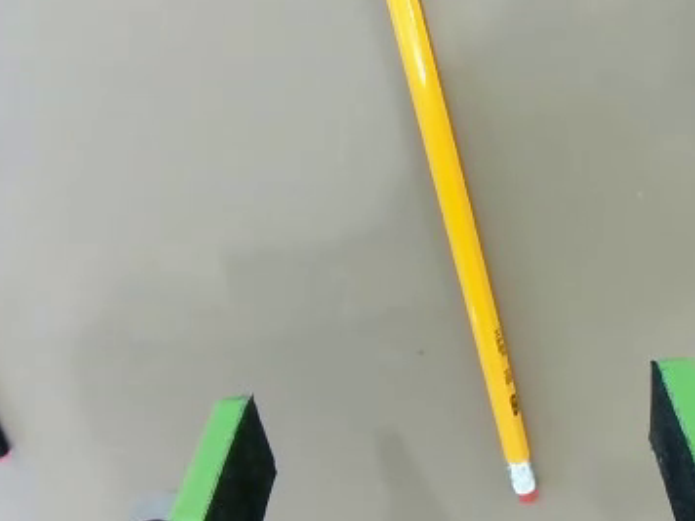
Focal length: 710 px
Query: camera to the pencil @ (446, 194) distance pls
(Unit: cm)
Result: It's 18.0 centimetres away.
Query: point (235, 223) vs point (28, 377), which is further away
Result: Point (28, 377).
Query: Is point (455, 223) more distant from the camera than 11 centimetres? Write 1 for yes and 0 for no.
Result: 1
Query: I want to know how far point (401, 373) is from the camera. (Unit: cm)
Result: Roughly 21.4 centimetres.
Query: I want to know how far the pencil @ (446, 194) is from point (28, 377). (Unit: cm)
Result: 18.1 centimetres or so.
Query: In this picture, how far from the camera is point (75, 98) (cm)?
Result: Maybe 20.4 centimetres.
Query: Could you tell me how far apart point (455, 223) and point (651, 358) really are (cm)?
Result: Roughly 7.2 centimetres in a straight line.
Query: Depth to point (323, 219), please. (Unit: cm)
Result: That's 19.9 centimetres.
